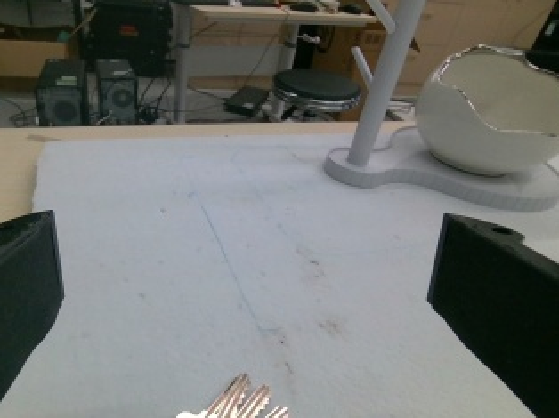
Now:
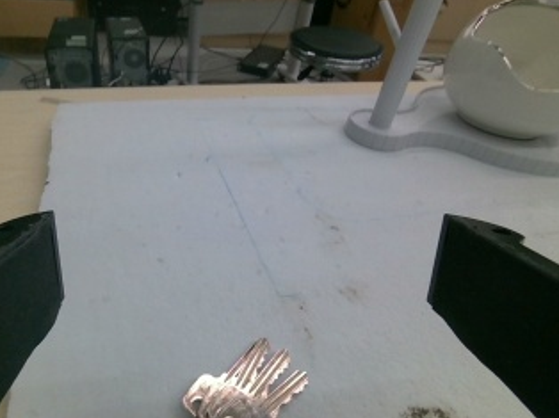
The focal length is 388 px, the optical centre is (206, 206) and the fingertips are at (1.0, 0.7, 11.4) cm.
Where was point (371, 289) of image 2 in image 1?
[351, 322]
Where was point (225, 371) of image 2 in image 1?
[205, 408]
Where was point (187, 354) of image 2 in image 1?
[167, 391]
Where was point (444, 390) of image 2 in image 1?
out of view
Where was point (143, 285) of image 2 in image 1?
[123, 320]
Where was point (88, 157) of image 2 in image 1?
[73, 193]
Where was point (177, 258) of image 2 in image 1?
[158, 293]
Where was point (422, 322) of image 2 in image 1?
[402, 356]
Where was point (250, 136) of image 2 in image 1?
[232, 173]
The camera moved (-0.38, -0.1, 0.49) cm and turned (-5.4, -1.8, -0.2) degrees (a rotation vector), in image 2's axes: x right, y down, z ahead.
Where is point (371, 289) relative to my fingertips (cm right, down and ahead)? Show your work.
Same point in image 1: (351, 322)
Lens distortion: small
With the camera's turn undone = (351, 322) rotated by (5.4, 1.8, 0.2) degrees = (361, 285)
Shift in x = 361 − 371 = -10 px
Pixels from centre = 361 − 206 = 155 px
Depth = (focal length × move right − pixels from centre × move ahead) ÷ shift = (388 × (-0.38) − 155 × 0.49) ÷ (-10) = (-147.44 − 75.95) ÷ (-10) = -223.39 ÷ (-10) = 22.3 cm
Right of the camera = (x − centre x) × depth ÷ focal length = (371 − 206) × 22.3 ÷ 388 = 9.5 cm
Down from the camera = (y − centre y) × depth ÷ focal length = (289 − 206) × 22.3 ÷ 388 = 4.8 cm
From the fingertips = (right, down, depth) − fingertips = (9.5, 4.8, 22.3) − (1.0, 0.7, 11.4) = (8.5, 4.1, 10.9) cm
Between the fingers? no
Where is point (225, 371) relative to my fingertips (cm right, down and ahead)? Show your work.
Same point in image 1: (205, 408)
Lens distortion: small
With the camera's turn undone = (205, 408) rotated by (5.4, 1.8, 0.2) degrees = (216, 364)
Shift in x = 216 − 225 = -9 px, too small to triangulate
Estimated depth ≈ 18.0 cm
Right of the camera = (x − centre x) × depth ÷ focal length = (225 − 206) × 18.0 ÷ 388 = 0.9 cm
Down from the camera = (y − centre y) × depth ÷ focal length = (371 − 206) × 18.0 ÷ 388 = 7.7 cm
From the fingertips = (right, down, depth) − fingertips = (0.9, 7.7, 18.0) − (1.0, 0.7, 11.4) = (-0.1, 7.0, 6.6) cm
Between the fingers? no
